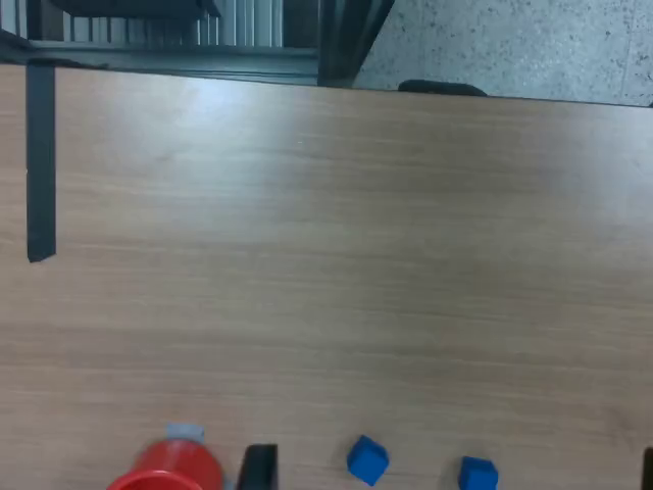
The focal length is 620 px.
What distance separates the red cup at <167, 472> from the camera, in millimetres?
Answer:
The depth is 469 millimetres.
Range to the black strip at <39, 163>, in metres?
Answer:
The black strip at <39, 163> sits about 0.506 metres away.
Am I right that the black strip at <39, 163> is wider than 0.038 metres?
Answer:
no
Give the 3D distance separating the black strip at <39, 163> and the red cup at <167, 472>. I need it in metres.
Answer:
I get 0.263 metres.
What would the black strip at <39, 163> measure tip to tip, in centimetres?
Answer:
Approximately 15.6 centimetres.
